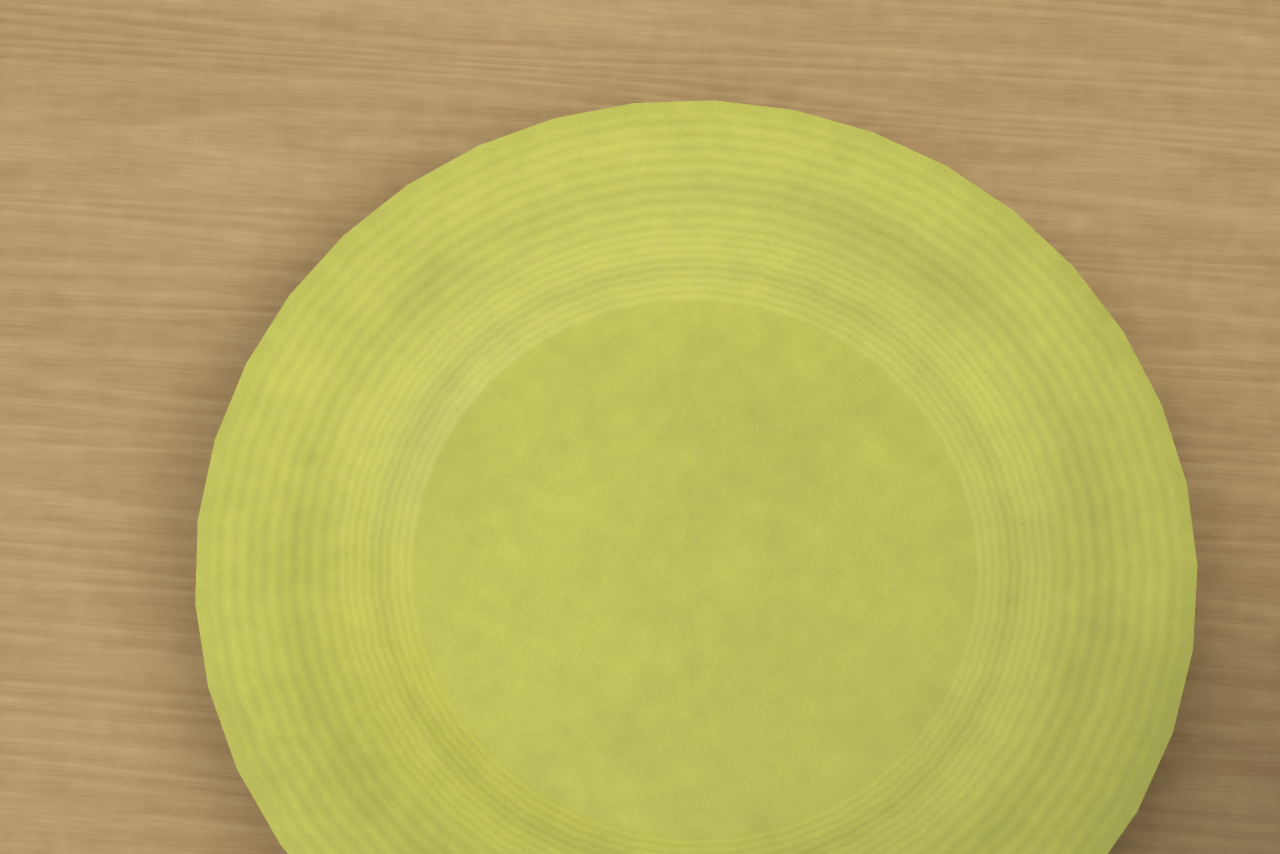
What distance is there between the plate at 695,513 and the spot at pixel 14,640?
Approx. 16.5 cm
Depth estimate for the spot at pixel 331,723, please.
Approx. 52.8 cm
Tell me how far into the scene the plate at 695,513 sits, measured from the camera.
Approx. 55.4 cm
